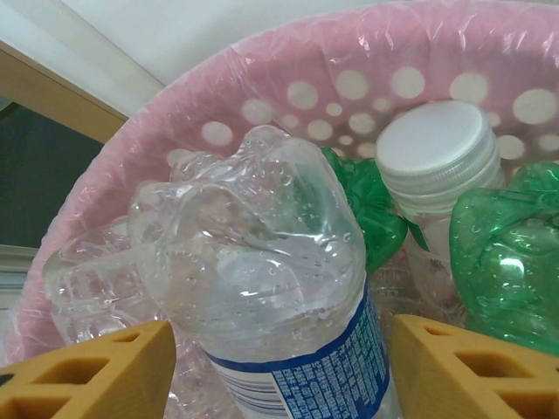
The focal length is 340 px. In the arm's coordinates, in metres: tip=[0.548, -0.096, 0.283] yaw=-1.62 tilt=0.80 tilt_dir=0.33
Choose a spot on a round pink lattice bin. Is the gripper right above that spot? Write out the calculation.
Round pink lattice bin: pixel (480, 41)
Going straight down, the gripper lands at: (302, 326)
Gap right in the image ≈ 0.063 m
Gap up in the image ≈ 0.087 m
Image right, in the arm's axes = (cos(yaw), sin(yaw)) = (cos(-1.62), sin(-1.62)) = (-0.049, -0.999)
Image up, in the arm's axes = (-sin(yaw), cos(yaw)) = (0.999, -0.049)
Move = gap right × image right + gap up × image up = 0.063 × (-0.049, -0.999) + 0.087 × (0.999, -0.049) = (0.084, -0.067) m
Goal = tip + move = (0.548, -0.096) + (0.084, -0.067) = (0.632, -0.163) m
Distance to move = √(0.084² + (-0.067)²) = 0.107 m
Lined up (within 0.02 m)? 0.107 ≥ 0.02, so no
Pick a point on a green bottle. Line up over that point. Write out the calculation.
Green bottle: pixel (503, 230)
Going straight down, the gripper lands at: (302, 326)
Gap right in the image ≈ 0.063 m
Gap up in the image ≈ 0.029 m
Image right, in the arm's axes = (cos(yaw), sin(yaw)) = (cos(-1.62), sin(-1.62)) = (-0.049, -0.999)
Image up, in the arm's axes = (-sin(yaw), cos(yaw)) = (0.999, -0.049)
Move = gap right × image right + gap up × image up = 0.063 × (-0.049, -0.999) + 0.029 × (0.999, -0.049) = (0.026, -0.064) m
Goal = tip + move = (0.548, -0.096) + (0.026, -0.064) = (0.574, -0.160) m
Distance to move = √(0.026² + (-0.064)²) = 0.069 m
Lined up before moving (within 0.02 m)? 0.069 ≥ 0.02, so no
